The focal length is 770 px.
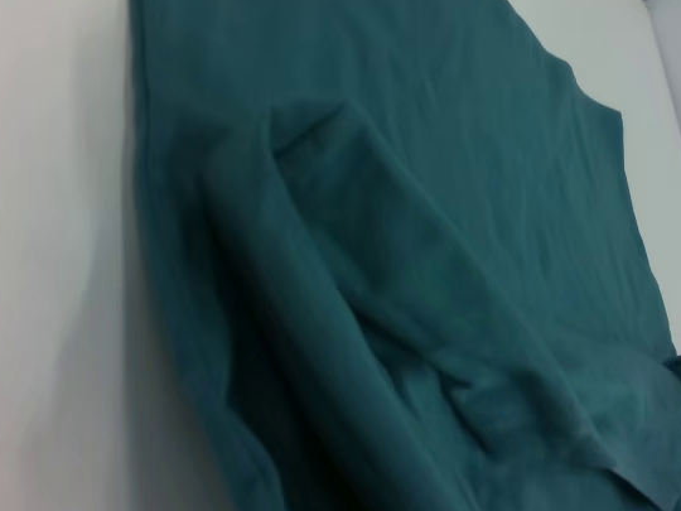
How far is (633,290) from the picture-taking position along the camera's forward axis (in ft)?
1.92

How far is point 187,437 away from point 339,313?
0.197ft

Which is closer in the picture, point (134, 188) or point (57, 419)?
point (57, 419)

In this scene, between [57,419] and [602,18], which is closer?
[57,419]

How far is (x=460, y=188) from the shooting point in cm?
40.1

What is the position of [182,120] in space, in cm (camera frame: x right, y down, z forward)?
(-5.0, -4.3, 24.3)

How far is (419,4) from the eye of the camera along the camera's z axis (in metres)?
0.44

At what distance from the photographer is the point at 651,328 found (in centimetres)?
58.2

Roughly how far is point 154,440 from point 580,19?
2.233ft

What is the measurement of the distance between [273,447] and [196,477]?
27 mm

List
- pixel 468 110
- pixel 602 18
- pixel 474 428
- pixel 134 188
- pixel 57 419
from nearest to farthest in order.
pixel 57 419 < pixel 134 188 < pixel 474 428 < pixel 468 110 < pixel 602 18

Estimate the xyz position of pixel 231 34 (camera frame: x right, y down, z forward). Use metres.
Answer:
(-0.040, -0.081, 0.283)

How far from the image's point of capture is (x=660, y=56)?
3.454ft

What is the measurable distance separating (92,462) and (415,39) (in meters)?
0.30

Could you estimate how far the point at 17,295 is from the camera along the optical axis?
181 millimetres

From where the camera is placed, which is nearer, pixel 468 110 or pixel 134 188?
pixel 134 188

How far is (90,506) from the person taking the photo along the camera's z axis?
17.7 cm

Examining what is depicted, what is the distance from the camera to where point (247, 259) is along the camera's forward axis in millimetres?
232

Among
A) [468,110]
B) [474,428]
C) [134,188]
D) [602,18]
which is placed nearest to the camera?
[134,188]

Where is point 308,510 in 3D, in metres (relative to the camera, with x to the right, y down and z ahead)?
(-0.010, 0.076, 0.228)

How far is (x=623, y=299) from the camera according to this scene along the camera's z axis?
1.832 ft

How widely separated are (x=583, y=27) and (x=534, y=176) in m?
0.33

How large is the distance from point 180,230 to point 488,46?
0.34 meters
